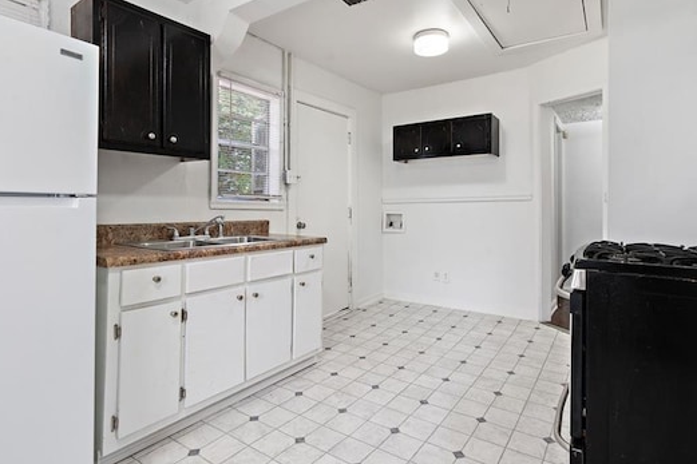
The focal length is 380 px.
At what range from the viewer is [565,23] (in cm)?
273

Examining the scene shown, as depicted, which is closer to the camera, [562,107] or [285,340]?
[285,340]

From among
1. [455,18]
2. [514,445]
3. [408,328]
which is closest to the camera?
[514,445]

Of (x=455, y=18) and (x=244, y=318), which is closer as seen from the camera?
(x=244, y=318)

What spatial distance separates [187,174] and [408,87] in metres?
2.91

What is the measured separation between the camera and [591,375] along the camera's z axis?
1.12m

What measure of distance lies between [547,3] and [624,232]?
1618mm

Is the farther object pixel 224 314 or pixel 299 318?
pixel 299 318

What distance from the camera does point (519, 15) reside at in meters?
2.62

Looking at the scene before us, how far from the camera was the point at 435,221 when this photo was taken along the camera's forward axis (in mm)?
4494

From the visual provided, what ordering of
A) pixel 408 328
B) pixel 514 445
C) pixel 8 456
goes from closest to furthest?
pixel 8 456 → pixel 514 445 → pixel 408 328

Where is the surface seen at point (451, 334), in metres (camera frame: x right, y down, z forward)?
(0.96, 0.95, 3.50)

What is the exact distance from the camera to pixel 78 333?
1493 mm

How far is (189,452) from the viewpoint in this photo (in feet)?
6.29

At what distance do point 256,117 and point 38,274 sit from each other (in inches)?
86.5

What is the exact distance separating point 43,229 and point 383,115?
405cm

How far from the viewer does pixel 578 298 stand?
114 cm

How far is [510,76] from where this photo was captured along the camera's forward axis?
3.87 meters

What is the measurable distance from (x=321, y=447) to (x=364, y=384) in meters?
0.69

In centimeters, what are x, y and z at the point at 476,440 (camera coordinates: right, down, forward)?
(66, 106, 194)

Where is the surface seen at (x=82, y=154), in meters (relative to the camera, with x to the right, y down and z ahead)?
(-1.01, -0.30, 1.47)

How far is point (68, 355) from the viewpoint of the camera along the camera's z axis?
1.47 m

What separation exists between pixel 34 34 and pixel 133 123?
761 millimetres
